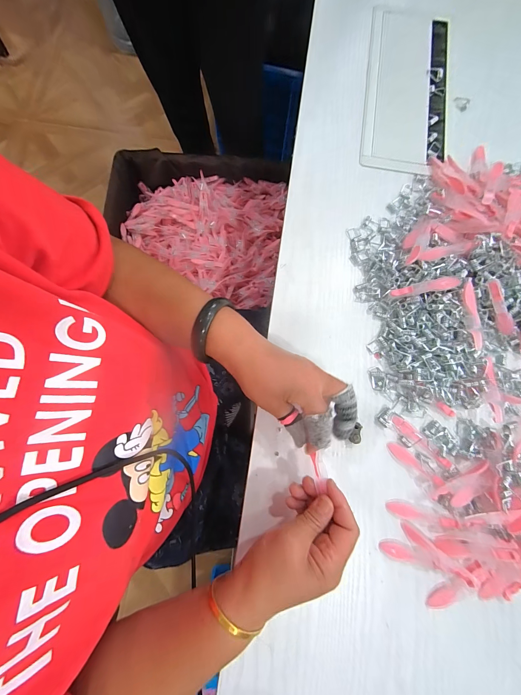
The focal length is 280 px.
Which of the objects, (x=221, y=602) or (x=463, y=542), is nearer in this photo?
(x=221, y=602)

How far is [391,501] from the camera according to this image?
0.31 meters

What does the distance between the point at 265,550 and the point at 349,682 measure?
0.607 feet

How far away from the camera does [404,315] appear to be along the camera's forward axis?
33.5 cm

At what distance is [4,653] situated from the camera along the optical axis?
0.481 feet

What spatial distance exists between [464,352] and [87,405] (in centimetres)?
39.3

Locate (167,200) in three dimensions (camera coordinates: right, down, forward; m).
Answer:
(-0.251, -0.397, 0.738)

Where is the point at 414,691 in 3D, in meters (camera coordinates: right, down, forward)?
(0.155, 0.348, 0.283)

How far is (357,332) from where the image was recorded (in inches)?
13.61

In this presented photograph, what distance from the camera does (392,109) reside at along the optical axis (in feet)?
1.26

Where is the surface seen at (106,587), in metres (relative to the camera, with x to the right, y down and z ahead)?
(-0.118, 0.183, 0.208)

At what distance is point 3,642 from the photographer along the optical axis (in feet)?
0.47

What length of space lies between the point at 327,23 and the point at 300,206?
31.5cm

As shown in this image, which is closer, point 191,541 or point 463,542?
point 463,542

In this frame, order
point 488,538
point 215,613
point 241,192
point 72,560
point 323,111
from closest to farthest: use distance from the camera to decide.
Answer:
point 72,560 → point 215,613 → point 488,538 → point 323,111 → point 241,192

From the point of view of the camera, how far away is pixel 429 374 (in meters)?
0.32

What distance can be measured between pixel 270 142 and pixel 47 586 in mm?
1266

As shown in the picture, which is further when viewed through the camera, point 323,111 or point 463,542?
point 323,111

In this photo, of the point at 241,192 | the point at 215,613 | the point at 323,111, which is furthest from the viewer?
the point at 241,192

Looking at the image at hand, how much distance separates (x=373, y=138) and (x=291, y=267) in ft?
0.73

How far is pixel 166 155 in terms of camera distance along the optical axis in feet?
2.39

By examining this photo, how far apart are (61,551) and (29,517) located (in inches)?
1.19

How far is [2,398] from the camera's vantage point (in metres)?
0.16
